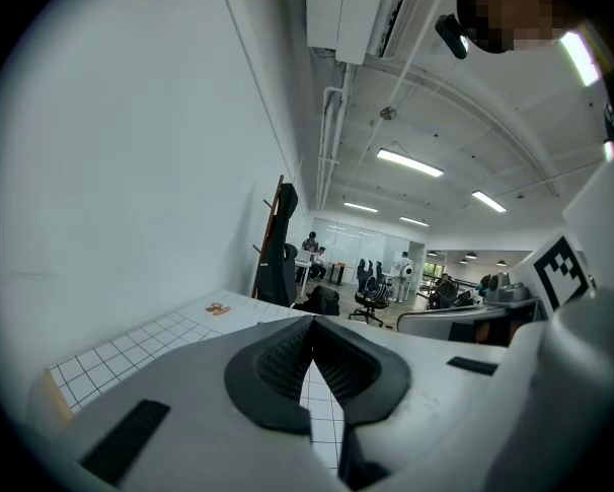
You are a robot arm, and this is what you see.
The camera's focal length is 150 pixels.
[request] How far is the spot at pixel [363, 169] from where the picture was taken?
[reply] 3.9 m
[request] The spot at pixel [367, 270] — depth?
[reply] 2.9 m
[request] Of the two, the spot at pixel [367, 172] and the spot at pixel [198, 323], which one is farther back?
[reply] the spot at pixel [367, 172]
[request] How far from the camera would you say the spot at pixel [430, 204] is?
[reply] 4.4 m
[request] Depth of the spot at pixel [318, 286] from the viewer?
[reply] 1.3 m
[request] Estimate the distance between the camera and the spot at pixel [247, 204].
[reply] 1.2 m
